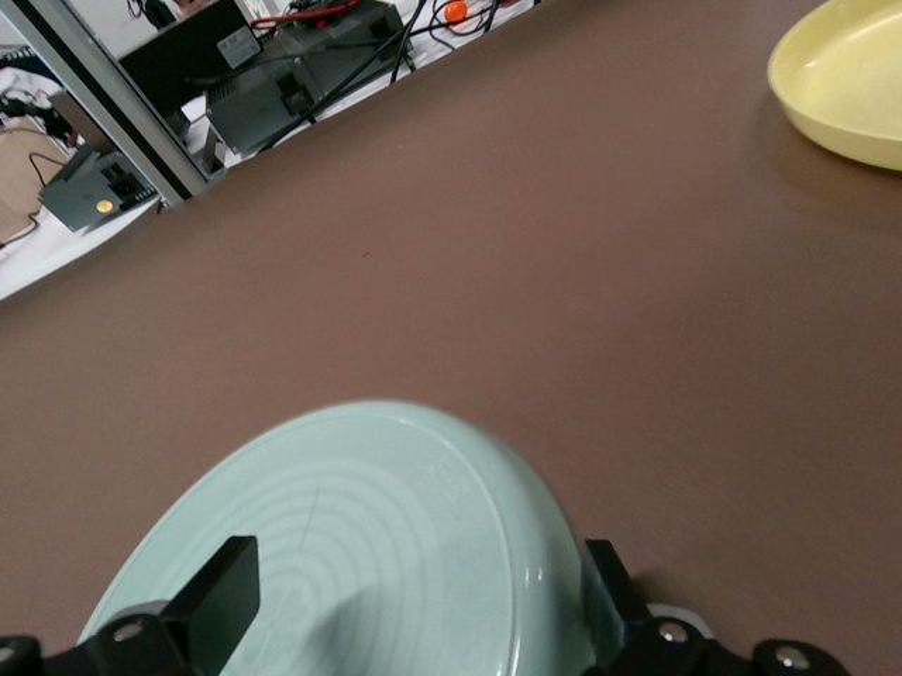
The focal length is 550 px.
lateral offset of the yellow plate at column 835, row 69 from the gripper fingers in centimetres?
Looks like 19.2cm right.
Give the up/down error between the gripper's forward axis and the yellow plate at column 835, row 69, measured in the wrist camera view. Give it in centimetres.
Just 18.5cm up.
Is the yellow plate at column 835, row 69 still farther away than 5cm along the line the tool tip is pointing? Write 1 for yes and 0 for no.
1
